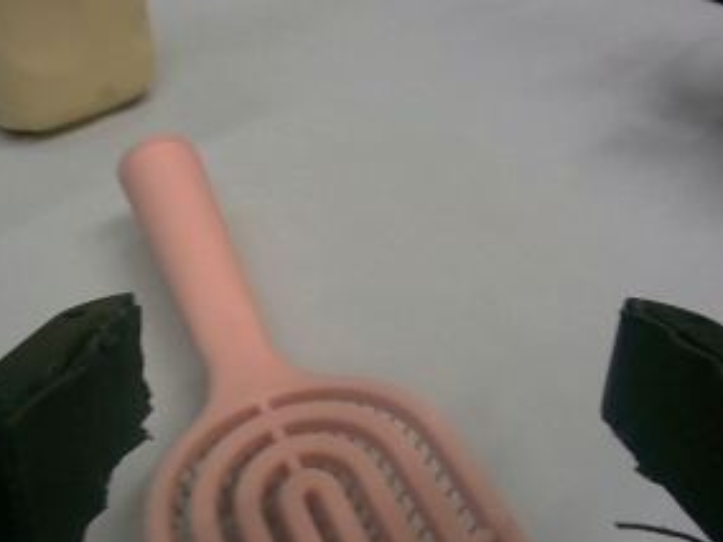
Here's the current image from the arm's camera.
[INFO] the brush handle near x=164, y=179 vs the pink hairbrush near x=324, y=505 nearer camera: pink hairbrush
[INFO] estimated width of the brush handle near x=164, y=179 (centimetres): 2.3
